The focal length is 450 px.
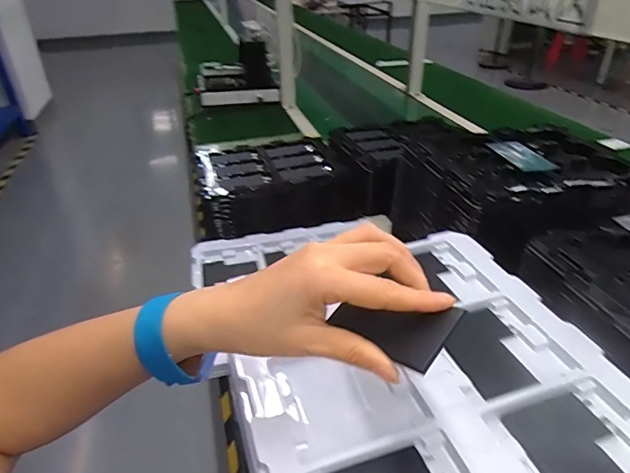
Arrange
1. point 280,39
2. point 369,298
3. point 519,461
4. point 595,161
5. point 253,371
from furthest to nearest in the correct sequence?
1. point 280,39
2. point 595,161
3. point 253,371
4. point 519,461
5. point 369,298

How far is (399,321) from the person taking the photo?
0.29 metres

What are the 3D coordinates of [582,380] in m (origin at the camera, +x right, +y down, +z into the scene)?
(0.200, 0.108, 0.339)

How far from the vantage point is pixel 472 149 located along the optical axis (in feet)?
2.23

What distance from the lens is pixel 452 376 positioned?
13.57 inches

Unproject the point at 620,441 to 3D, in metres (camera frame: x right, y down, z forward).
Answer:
(0.206, 0.138, 0.305)

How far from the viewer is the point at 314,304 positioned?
0.26 m

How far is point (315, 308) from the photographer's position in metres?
0.27

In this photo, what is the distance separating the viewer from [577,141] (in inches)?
26.43

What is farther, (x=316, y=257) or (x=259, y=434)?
(x=259, y=434)

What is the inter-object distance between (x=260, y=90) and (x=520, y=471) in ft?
4.49

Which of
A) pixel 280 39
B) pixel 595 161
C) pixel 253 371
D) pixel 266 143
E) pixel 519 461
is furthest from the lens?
pixel 280 39

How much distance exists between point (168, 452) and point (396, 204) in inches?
20.42

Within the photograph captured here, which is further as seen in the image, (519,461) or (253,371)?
(253,371)

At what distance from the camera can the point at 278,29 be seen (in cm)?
135.7

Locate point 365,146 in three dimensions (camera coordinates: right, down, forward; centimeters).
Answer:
(10.3, -18.4, 92.5)

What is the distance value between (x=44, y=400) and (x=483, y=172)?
0.54 m

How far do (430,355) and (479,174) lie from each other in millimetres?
416

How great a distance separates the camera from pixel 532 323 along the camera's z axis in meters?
0.39

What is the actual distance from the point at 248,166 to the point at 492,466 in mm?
731

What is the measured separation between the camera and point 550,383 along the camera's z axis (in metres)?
0.34

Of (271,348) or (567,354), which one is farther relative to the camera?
(567,354)

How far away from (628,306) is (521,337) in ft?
0.30
